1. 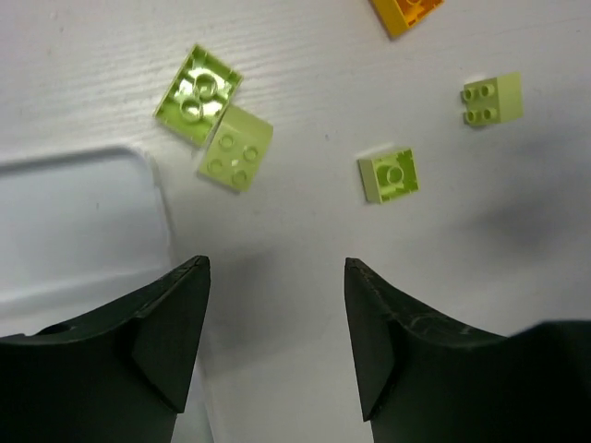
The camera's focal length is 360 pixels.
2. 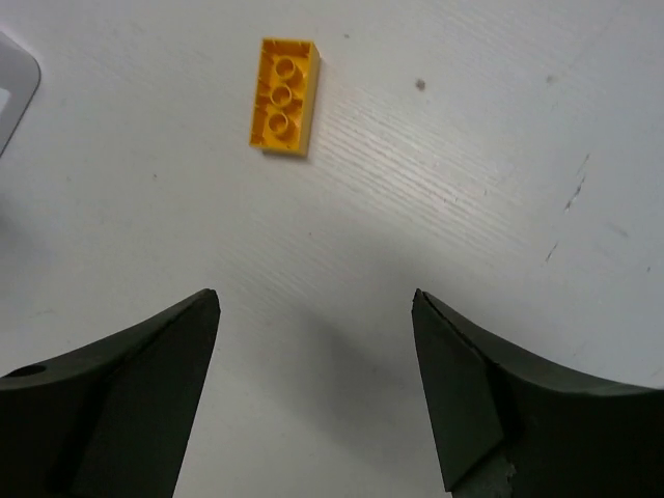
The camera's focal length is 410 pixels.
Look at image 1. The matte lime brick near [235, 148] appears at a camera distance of twenty-one centimetres.
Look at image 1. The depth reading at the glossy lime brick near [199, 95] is twenty centimetres.
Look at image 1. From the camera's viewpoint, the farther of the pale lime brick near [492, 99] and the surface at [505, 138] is the surface at [505, 138].
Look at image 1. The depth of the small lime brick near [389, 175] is twenty-five centimetres.
